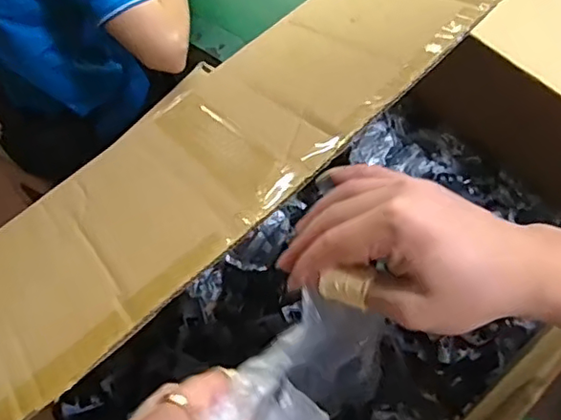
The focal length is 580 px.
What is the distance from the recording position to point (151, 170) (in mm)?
456

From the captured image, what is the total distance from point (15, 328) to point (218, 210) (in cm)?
15.1

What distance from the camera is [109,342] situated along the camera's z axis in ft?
1.211

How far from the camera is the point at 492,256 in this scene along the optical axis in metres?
0.312

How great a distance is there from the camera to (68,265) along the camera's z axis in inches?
16.64

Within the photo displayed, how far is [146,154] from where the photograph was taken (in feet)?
1.543

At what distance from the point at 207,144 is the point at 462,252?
22.3cm

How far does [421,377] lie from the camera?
570mm

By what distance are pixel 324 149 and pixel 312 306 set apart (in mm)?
115

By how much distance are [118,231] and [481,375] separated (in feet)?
1.219

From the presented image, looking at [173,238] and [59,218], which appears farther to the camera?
[59,218]

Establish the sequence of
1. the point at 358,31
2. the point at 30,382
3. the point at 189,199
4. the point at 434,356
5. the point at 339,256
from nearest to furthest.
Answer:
the point at 339,256, the point at 30,382, the point at 189,199, the point at 358,31, the point at 434,356

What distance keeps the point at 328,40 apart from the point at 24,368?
333 mm

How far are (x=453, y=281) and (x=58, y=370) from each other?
239mm

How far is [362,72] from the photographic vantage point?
0.449 metres

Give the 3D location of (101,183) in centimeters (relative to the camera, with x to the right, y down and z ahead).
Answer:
(-14.2, -2.3, 46.7)

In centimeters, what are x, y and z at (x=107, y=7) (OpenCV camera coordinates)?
(-21.4, -25.2, 69.3)

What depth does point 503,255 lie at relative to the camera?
315 mm

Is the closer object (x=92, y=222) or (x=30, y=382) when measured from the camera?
(x=30, y=382)

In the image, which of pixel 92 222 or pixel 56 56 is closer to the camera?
pixel 92 222

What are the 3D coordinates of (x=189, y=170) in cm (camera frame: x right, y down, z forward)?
(-6.9, -3.2, 44.1)

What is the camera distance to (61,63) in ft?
2.741

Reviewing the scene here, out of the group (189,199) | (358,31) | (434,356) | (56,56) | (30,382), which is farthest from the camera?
(56,56)
